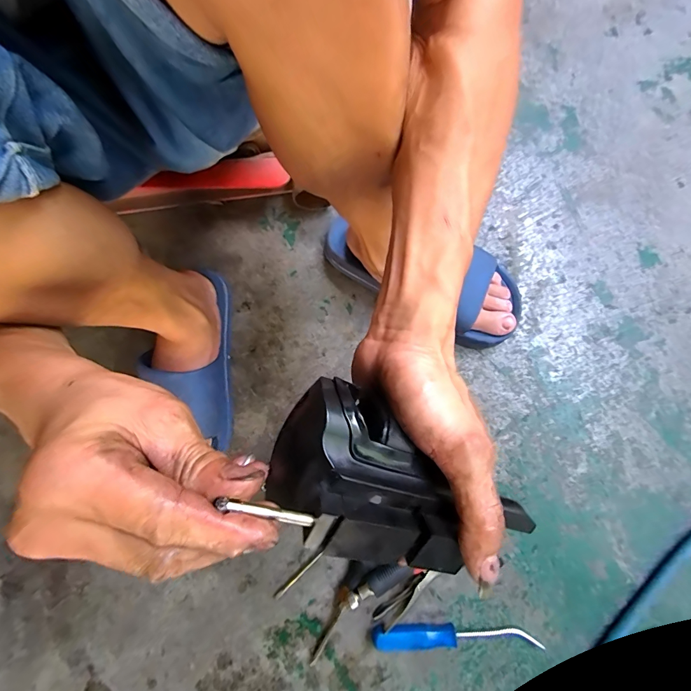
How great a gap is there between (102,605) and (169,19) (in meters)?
0.652

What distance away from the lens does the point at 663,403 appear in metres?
0.477

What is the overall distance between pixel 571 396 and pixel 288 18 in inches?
19.85

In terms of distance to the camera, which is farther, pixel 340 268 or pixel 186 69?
pixel 340 268

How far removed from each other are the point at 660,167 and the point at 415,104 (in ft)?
1.752

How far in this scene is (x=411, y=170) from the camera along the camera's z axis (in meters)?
0.228

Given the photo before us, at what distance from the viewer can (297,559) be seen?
48.2cm

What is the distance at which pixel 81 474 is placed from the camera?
0.135 metres

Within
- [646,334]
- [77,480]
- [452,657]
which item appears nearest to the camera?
[77,480]

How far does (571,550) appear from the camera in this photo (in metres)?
0.450

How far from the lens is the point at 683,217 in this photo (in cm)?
52.3

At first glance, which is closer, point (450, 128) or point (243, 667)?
point (450, 128)

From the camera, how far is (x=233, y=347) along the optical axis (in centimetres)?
52.3

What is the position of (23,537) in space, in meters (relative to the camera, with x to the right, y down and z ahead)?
(-0.121, 0.072, 0.137)

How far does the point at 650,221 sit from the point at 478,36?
0.482 meters

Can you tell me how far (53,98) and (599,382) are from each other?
1.956 ft

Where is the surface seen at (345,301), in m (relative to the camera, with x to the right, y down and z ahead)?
(0.000, -0.063, 0.526)

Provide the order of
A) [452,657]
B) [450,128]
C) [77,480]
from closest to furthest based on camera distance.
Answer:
[77,480] < [450,128] < [452,657]

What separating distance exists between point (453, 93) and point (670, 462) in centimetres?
52.1

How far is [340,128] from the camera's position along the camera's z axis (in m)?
0.217

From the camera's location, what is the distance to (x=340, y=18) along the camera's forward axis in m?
0.147

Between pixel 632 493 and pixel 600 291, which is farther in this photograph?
pixel 600 291

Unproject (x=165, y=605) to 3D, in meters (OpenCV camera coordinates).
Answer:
(-0.242, 0.349, 0.490)
